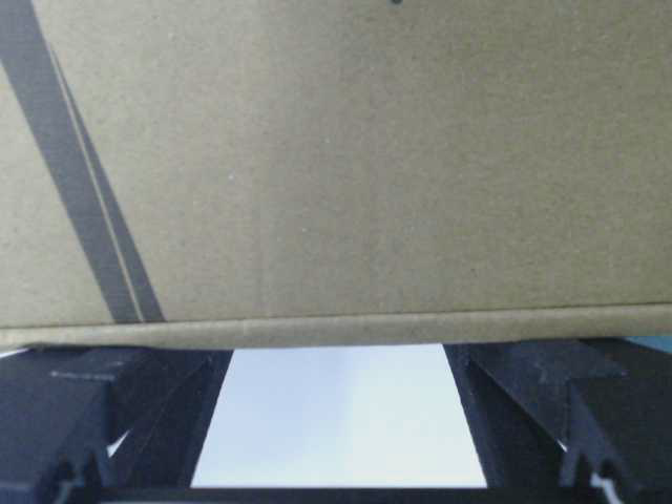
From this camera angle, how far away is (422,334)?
101 millimetres

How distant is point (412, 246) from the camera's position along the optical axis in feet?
0.317

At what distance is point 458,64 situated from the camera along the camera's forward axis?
85 mm

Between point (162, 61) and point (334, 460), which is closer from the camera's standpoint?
point (162, 61)

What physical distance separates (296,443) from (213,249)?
26.5 cm

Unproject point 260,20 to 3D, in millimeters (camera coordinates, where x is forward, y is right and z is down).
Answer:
(82, -9, -29)

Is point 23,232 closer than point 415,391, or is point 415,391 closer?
point 23,232

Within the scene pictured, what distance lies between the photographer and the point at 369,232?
9.5 centimetres

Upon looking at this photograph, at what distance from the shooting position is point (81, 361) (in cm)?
9.4

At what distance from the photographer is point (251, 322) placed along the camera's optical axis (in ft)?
0.332

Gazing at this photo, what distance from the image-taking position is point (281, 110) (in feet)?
0.287

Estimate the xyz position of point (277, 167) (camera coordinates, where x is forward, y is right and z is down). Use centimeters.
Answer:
(9.1, -0.7, -1.3)

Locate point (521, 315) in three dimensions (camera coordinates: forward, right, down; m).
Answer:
(0.100, 0.028, 0.008)

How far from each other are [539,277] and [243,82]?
5.0 cm

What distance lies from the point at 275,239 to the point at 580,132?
0.142ft

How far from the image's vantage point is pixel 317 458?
343 millimetres

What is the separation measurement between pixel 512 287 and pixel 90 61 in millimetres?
65

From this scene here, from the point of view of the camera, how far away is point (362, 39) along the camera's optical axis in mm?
83

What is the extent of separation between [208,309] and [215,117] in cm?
2.9

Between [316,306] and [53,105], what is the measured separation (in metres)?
0.045
